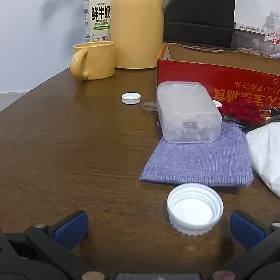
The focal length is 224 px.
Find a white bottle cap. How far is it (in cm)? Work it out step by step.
Position in the image: (194, 208)
Edges: (166, 209), (223, 209)
Apparent span = 223 − 166 = 57 px
Real span ≈ 4.2 cm
Distance = focal length × real span ÷ apparent span = 224 × 4.2 ÷ 57 = 16.5 cm
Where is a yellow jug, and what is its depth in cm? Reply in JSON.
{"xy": [138, 14], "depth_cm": 45.2}
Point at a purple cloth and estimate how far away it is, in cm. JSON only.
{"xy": [199, 159], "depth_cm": 21.5}
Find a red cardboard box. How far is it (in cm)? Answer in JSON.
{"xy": [245, 85], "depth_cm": 31.4}
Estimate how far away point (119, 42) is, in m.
0.495
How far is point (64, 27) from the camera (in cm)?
70.9
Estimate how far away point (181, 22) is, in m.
0.586
